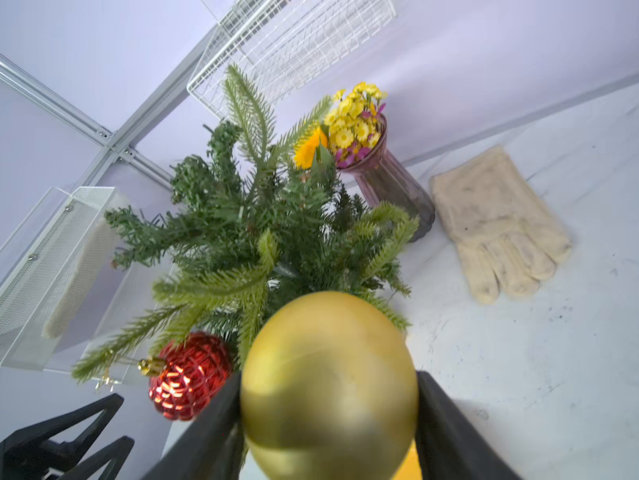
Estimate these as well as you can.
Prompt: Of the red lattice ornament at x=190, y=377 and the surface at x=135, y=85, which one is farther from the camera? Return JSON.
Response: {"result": "surface at x=135, y=85"}

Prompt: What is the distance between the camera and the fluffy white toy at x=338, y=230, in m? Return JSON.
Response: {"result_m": null}

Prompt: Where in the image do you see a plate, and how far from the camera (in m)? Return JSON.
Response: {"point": null, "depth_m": null}

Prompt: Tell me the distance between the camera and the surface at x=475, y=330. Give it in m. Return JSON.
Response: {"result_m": 0.372}

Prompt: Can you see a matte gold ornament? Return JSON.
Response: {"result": true}

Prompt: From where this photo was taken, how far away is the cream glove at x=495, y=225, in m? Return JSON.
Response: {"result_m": 0.410}

